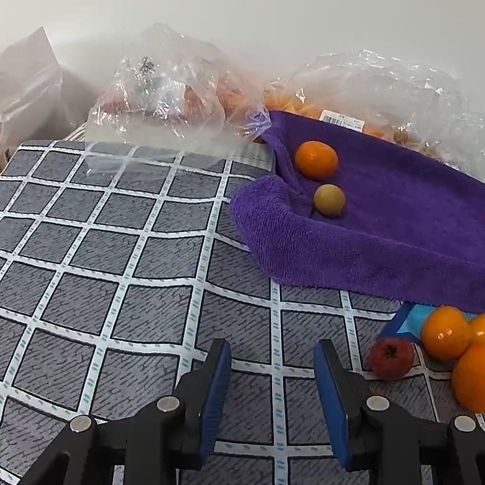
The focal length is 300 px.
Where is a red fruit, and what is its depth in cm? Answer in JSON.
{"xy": [391, 356], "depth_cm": 13.2}
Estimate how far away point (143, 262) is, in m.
0.159
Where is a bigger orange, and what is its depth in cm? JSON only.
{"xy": [484, 374], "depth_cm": 12.0}
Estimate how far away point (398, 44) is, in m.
0.336
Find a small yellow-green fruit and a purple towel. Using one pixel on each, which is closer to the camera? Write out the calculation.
Small yellow-green fruit: pixel (329, 197), depth ≈ 20.7 cm
Purple towel: pixel (412, 236), depth ≈ 23.0 cm
Comparison: 20.7 < 23.0
Closer to the camera: small yellow-green fruit
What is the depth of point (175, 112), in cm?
24.8
